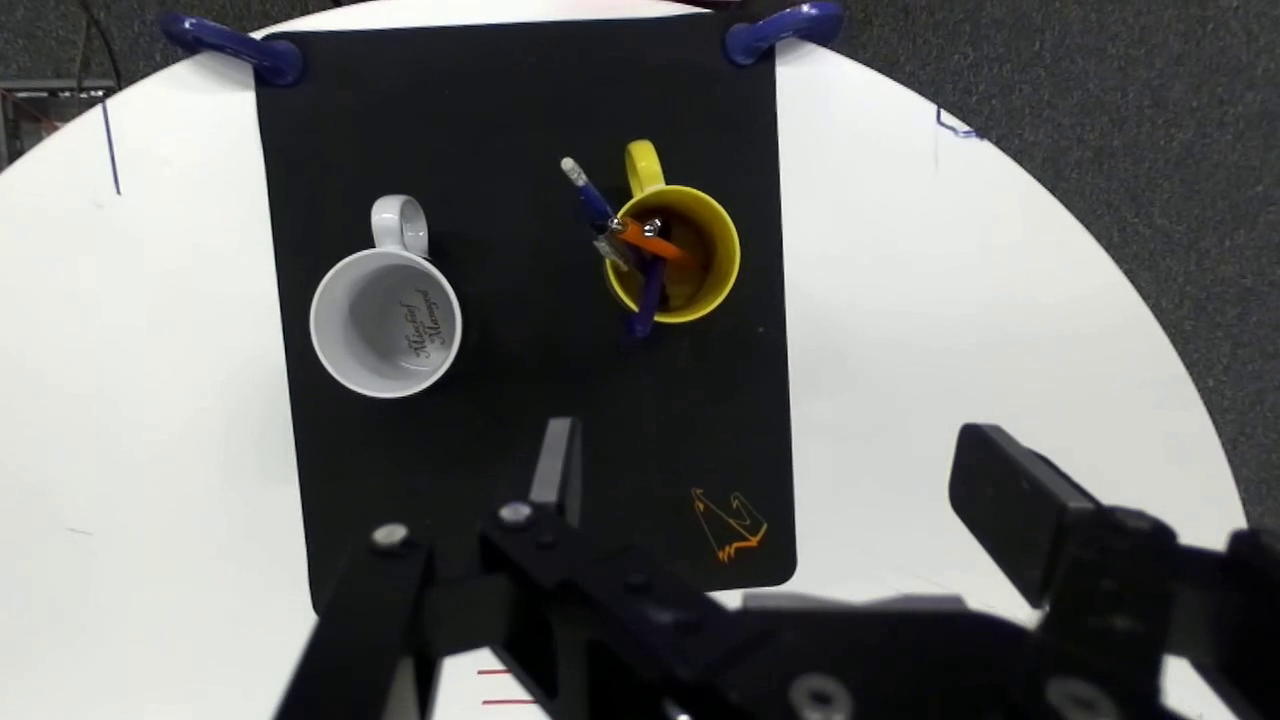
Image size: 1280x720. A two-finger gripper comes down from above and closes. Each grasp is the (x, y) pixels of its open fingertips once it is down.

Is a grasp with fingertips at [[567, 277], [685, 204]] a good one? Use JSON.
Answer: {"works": true}

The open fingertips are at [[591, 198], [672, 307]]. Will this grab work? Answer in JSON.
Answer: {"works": false, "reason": "finger_hits_object"}

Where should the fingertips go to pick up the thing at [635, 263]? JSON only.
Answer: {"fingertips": [[579, 267], [683, 238]]}

